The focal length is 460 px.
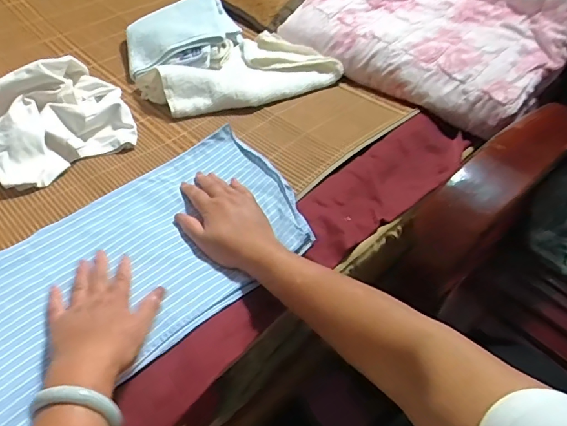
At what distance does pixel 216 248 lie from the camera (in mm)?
564

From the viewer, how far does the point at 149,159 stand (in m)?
0.683

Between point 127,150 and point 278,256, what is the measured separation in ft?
1.044

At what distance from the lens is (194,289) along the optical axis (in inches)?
20.91

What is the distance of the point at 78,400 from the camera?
1.135 feet

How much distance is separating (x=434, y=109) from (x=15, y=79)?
25.79 inches

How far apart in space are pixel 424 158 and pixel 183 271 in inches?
16.65

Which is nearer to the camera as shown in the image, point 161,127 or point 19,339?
point 19,339

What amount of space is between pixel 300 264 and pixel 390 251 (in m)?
0.221

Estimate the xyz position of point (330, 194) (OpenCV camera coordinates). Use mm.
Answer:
(62, -25, 654)

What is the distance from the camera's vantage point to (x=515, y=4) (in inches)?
35.30

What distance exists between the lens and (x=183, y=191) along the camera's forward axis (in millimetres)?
640

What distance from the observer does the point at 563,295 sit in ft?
2.580

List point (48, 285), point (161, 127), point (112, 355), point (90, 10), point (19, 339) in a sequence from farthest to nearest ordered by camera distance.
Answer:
point (90, 10) > point (161, 127) > point (48, 285) > point (19, 339) > point (112, 355)

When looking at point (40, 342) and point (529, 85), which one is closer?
point (40, 342)

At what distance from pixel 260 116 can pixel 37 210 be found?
37.8 cm

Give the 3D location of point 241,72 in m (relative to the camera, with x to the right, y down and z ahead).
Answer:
(-0.081, -0.260, 0.850)

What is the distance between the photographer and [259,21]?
0.982 m

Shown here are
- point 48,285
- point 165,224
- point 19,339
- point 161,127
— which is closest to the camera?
point 19,339

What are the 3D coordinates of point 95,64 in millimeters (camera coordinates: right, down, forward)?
(-365, -287, 852)

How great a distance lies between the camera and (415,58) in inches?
31.42

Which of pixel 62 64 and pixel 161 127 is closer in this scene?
pixel 62 64

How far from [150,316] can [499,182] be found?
18.42 inches
